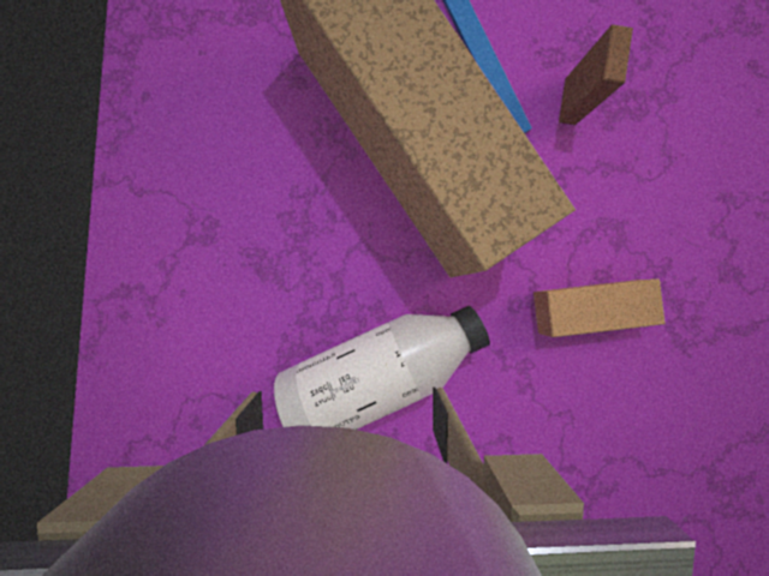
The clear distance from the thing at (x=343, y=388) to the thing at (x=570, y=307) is 48 mm.
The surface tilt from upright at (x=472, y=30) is 90 deg.
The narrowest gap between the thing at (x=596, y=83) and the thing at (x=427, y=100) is 81 mm.
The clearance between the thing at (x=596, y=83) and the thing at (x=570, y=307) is 123 mm.
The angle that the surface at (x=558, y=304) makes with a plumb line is 90 deg.
